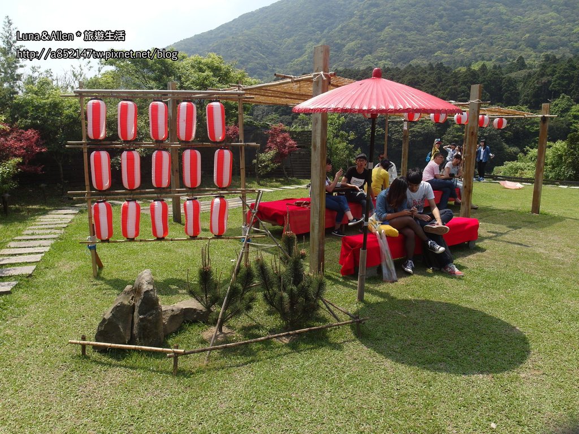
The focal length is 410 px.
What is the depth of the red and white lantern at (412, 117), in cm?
816.4
